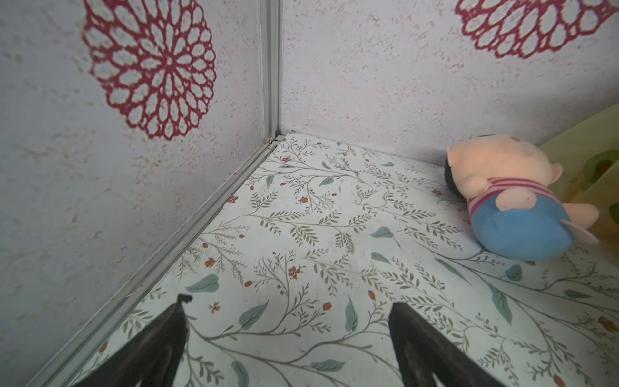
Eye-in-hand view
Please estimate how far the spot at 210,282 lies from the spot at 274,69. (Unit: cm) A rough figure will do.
38 cm
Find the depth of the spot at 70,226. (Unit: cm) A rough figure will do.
21 cm
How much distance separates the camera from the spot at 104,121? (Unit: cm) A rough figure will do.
22 cm
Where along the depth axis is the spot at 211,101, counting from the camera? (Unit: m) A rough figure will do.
0.34 m
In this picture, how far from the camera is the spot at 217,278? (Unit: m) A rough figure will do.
0.23 m
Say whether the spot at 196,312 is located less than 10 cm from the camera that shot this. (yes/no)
No
